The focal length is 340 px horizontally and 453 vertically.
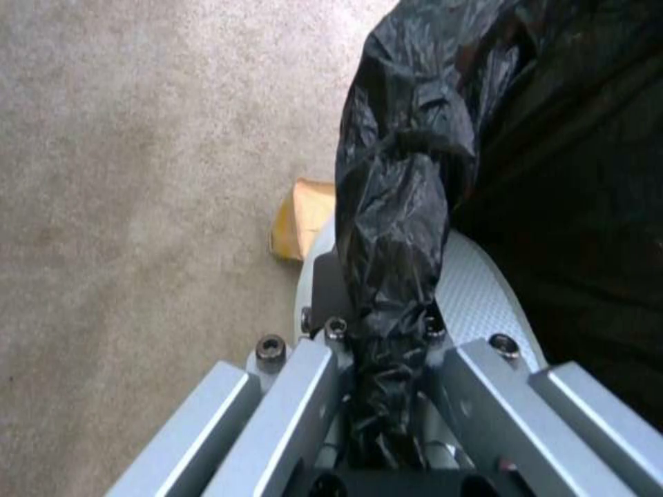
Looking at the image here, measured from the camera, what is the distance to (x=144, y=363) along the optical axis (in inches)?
15.81

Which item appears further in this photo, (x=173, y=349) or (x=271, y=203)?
(x=271, y=203)

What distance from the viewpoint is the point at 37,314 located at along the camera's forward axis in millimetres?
383

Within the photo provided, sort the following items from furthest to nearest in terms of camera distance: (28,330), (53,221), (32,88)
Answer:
(32,88) > (53,221) > (28,330)

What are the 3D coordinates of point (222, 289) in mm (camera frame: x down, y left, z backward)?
(42, 148, -460)

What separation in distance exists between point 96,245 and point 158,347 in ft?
0.42

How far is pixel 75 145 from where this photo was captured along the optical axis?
45.8cm

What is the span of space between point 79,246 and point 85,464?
19.4cm

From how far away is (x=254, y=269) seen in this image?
48.3 cm

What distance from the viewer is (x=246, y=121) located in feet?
1.84

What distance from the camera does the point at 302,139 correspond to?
0.58 m

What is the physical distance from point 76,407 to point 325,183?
35.9 centimetres

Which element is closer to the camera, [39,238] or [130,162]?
[39,238]

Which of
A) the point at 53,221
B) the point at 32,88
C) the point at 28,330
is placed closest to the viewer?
the point at 28,330

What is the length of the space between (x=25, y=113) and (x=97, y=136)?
86 mm

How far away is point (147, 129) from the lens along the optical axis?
50.0 cm

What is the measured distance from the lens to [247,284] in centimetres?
47.3

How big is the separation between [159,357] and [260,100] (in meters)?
0.35

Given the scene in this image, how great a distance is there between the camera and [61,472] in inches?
13.66

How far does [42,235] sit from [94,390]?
162 mm

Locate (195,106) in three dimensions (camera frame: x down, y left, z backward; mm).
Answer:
(-170, 217, -539)

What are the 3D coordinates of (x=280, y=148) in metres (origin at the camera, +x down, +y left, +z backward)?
(-0.126, 0.084, -0.564)

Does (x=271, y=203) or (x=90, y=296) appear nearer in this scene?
(x=90, y=296)
